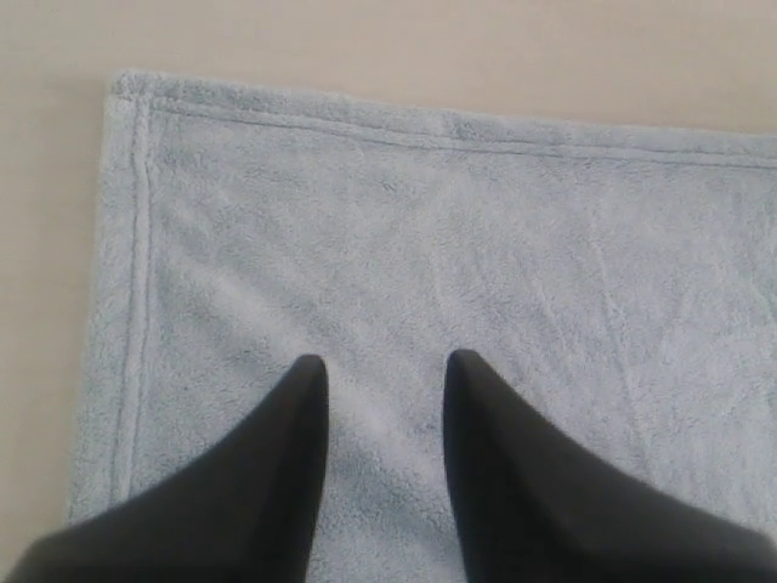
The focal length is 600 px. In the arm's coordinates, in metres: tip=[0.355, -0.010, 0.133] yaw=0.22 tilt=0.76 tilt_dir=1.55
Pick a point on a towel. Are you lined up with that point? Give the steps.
Towel: pixel (487, 243)
Where the gripper would land if lowered straight down: (312, 463)
Gap right in the image ≈ 0.087 m
Gap up in the image ≈ 0.111 m
Image right, in the arm's axes = (cos(yaw), sin(yaw)) = (cos(0.22), sin(0.22)) = (0.976, 0.218)
Image up, in the arm's axes = (-sin(yaw), cos(yaw)) = (-0.218, 0.976)
Move = gap right × image right + gap up × image up = 0.087 × (0.976, 0.218) + 0.111 × (-0.218, 0.976) = (0.061, 0.127) m
New position = tip + move = (0.355, -0.010) + (0.061, 0.127) = (0.416, 0.117) m
Distance to move = √(0.061² + 0.127²) = 0.141 m
Lined up (within 0.02 m)? 0.141 ≥ 0.02, so no
